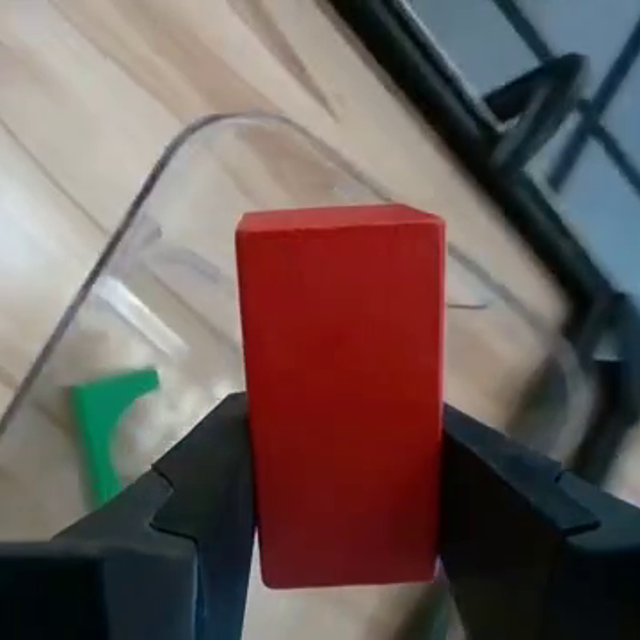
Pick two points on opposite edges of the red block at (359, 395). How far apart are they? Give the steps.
Real size ≈ 2.9 cm
Endpoints: (248, 400), (444, 392)
Size in the image = √((444 - 248)² + (400 - 392)²) = 196 px
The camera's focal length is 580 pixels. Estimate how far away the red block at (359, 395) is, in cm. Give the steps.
Depth = focal length · real size / size in the image = 580 · 2.9 / 196 = 8.6 cm
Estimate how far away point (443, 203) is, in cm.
33.1
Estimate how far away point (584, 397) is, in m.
0.35
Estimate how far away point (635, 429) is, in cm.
35.9
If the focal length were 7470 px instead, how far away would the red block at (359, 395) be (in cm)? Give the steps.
Depth = focal length · real size / size in the image = 7470 · 2.9 / 196 = 110.5 cm
